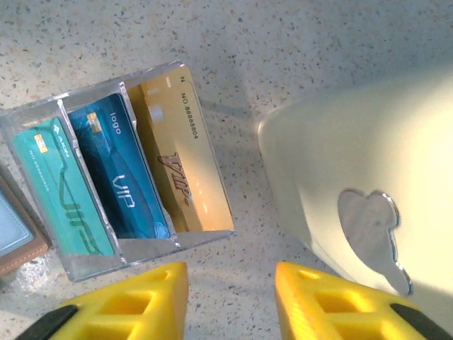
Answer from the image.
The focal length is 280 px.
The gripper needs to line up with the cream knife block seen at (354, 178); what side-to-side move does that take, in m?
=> Looks like 0.056 metres right.
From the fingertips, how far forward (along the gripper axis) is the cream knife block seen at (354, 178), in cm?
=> About 4.3 centimetres, forward only.
